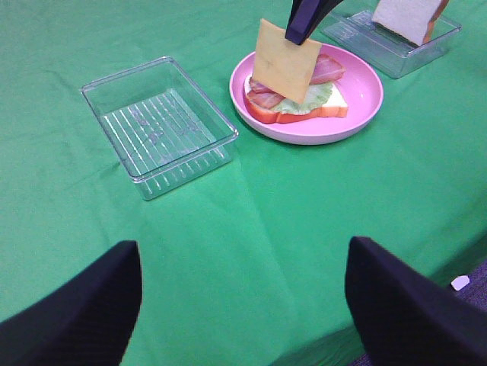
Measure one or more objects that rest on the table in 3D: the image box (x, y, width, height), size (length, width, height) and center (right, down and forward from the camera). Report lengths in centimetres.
- clear plastic basket: [81, 56, 157, 144], [19.1, 13.2, 5.0], [-10.8, -7.8, 48.2] cm

